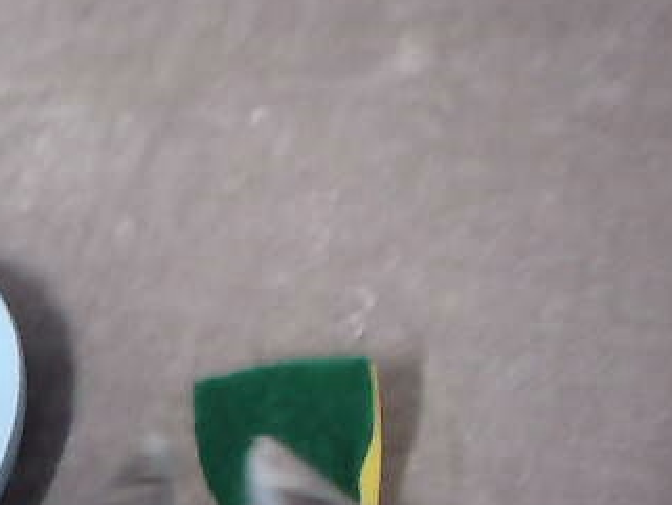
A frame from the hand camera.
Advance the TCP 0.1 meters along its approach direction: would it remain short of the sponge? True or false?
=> True
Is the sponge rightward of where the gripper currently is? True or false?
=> True
